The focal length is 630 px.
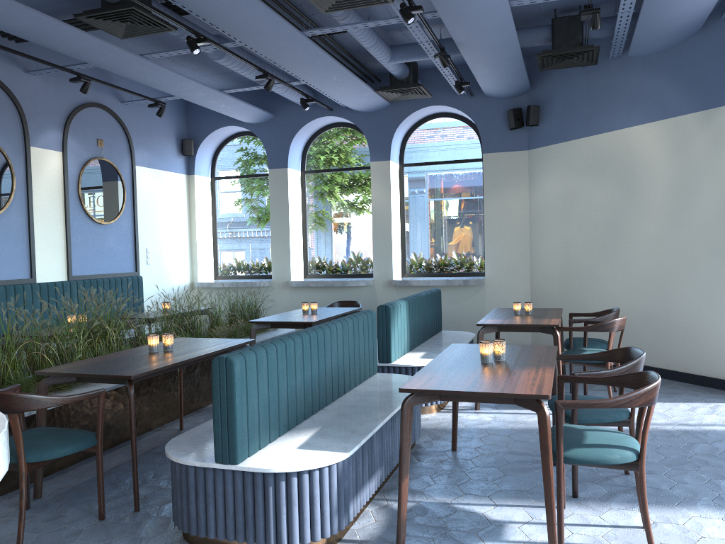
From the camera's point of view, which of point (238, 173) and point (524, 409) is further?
point (238, 173)

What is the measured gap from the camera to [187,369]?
5573 millimetres

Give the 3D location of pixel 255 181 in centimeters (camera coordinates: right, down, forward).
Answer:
(-171, -145, 1011)

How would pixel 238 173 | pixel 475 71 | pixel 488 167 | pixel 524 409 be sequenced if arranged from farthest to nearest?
pixel 238 173
pixel 488 167
pixel 475 71
pixel 524 409

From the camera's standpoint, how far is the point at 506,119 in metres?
8.35

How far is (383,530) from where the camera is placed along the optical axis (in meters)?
3.17

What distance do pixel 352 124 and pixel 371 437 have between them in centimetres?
686

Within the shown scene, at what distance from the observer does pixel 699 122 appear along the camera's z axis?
610 cm

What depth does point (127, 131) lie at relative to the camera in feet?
28.0

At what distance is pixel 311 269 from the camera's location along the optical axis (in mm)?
9865

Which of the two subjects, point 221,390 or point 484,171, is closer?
point 221,390

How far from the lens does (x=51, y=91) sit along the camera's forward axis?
24.0 ft

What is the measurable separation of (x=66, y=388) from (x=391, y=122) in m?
5.80

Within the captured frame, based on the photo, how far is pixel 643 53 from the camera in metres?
6.57

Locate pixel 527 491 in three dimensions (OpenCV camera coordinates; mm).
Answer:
(954, 1270, 3638)

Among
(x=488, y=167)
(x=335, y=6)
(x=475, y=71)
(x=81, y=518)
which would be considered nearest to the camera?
(x=81, y=518)

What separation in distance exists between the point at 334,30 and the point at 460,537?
459 centimetres

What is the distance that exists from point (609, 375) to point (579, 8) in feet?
15.3

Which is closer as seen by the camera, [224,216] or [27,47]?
[27,47]

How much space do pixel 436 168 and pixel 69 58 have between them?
500 centimetres

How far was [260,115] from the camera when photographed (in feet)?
29.9

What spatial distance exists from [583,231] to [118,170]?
6003 millimetres

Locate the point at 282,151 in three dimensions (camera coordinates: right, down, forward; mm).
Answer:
(-1192, -1806, 9395)
